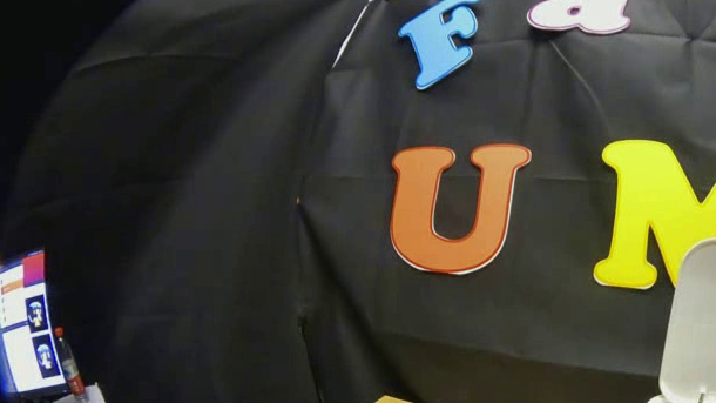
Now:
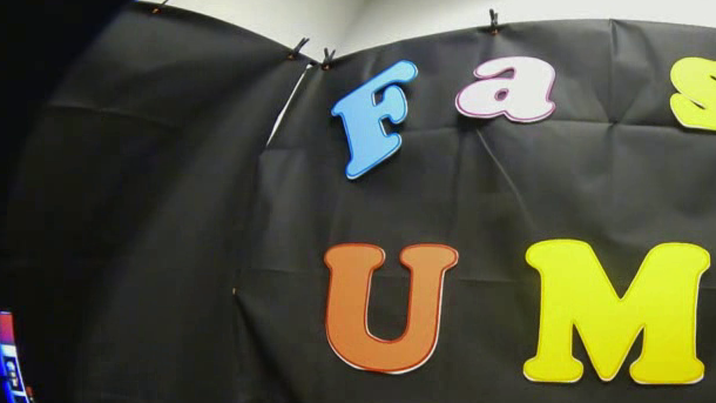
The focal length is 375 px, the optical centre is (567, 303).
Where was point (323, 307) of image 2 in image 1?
[389, 209]
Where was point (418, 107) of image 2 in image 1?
[488, 23]
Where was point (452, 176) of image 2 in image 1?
[526, 82]
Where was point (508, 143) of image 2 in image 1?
[584, 52]
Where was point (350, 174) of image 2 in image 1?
[420, 85]
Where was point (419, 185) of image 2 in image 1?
[491, 91]
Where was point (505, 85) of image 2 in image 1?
[577, 2]
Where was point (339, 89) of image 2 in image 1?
[405, 14]
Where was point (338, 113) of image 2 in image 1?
[405, 34]
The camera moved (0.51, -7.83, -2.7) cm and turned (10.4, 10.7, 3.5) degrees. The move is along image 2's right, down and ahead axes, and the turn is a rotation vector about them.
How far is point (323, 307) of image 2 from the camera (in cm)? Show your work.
Match in image 1: (389, 209)
Lens distortion: too large to triangulate
Estimated depth ≈ 67.5 cm
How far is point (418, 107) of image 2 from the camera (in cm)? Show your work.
Match in image 1: (488, 23)
Lens distortion: too large to triangulate
Estimated depth ≈ 72.2 cm
